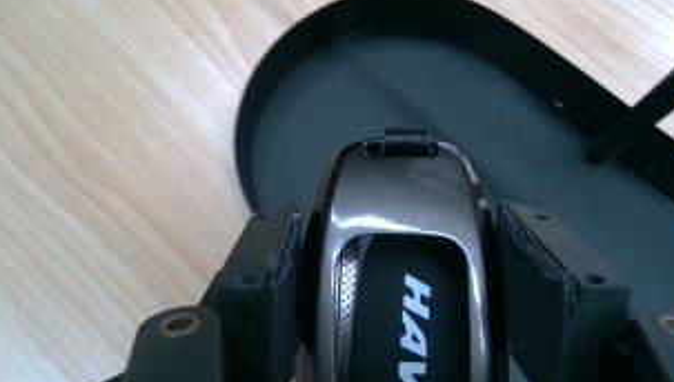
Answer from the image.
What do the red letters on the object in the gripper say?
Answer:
The letters are white: "HAV".
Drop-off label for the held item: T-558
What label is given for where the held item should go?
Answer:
The held item should go to T-558.
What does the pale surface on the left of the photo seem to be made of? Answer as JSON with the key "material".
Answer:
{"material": "wood or wood-look laminate"}
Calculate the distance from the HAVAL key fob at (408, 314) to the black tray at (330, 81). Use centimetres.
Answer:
19.9 cm
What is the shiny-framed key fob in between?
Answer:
Two dark gripper jaws
